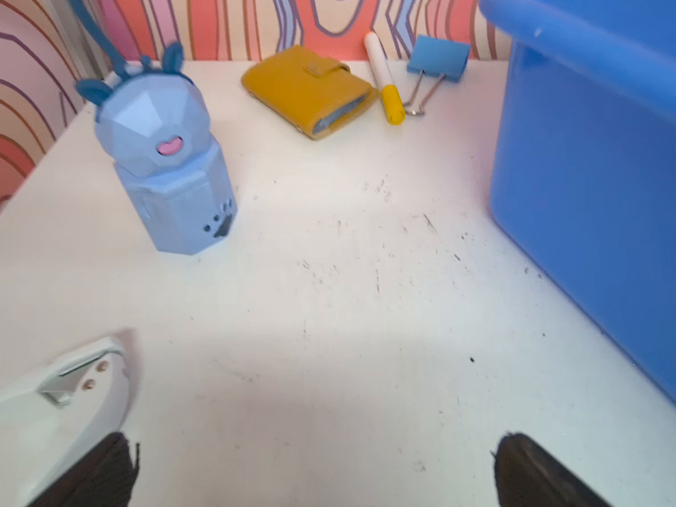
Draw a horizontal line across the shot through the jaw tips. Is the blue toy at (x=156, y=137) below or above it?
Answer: The blue toy at (x=156, y=137) appears above the jaw tips in the shot.
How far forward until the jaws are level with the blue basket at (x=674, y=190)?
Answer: Something like 65 millimeters.
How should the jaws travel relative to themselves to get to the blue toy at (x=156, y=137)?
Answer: Roughly 77 millimeters left, 44 millimeters up and 129 millimeters forward.
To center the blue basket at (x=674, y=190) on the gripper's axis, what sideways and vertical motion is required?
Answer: You'd go 128 millimeters right and 41 millimeters up.
